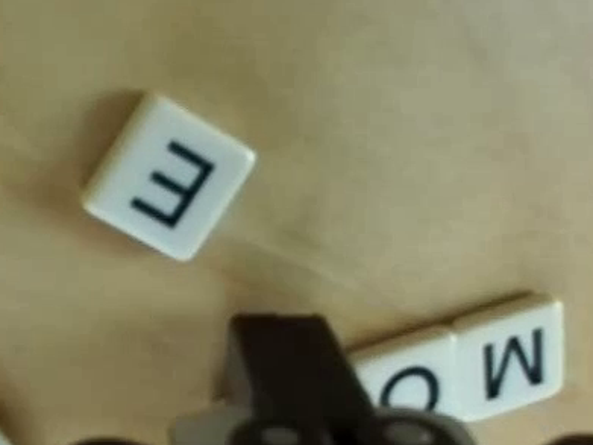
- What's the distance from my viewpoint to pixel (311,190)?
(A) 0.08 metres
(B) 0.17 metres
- B
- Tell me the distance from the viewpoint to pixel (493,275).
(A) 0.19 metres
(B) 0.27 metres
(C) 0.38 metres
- A
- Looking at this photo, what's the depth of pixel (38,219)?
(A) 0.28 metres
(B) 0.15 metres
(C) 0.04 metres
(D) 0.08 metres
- B
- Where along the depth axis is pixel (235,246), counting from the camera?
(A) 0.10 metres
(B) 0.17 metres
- B
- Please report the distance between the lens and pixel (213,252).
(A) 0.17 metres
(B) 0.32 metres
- A
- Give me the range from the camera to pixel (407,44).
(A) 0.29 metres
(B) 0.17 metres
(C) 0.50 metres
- B
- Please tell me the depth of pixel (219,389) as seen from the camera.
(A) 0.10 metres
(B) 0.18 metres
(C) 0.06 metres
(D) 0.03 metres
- B
